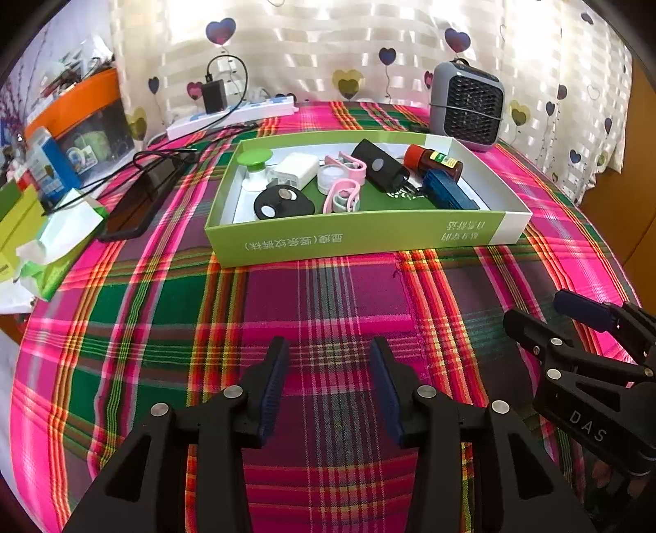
Question: What's the camera depth reading for the black fob at <283, 201> in cm?
Answer: About 17.1 cm

Question: Guess how far the green box at <353, 242> is from the lens. In cm, please.
Answer: About 15.4 cm

Question: Where along the depth axis is pixel <400, 265>, counting from the camera in cm?
Answer: About 16.0 cm

Question: farther from camera: pixel <161, 224> than pixel <495, 303>? (Y/N)
Answer: Y

Question: Estimate how far from the lens pixel <253, 376> is. In cm, please.
Answer: About 8.7 cm

Question: camera to pixel <486, 102> longer than camera to pixel <281, 489>? (Y/N)
Answer: Y

Question: How far away does pixel <278, 153> sit from the point where this was shot in cm?
Answer: About 23.5 cm

